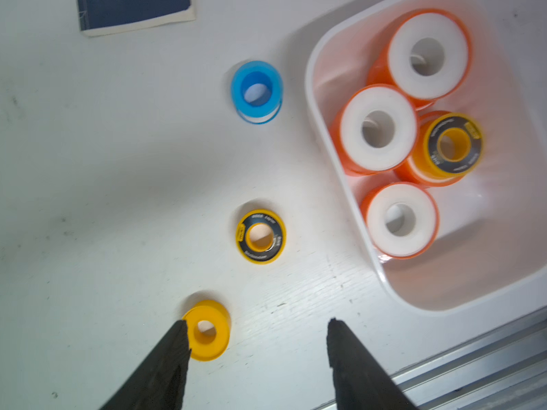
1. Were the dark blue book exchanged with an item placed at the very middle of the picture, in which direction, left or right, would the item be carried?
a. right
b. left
b
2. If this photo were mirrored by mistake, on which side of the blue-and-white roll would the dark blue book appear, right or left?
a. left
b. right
b
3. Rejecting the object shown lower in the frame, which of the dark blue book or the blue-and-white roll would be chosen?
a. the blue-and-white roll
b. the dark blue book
b
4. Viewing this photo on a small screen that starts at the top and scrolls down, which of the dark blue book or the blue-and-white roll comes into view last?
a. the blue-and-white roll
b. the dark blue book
a
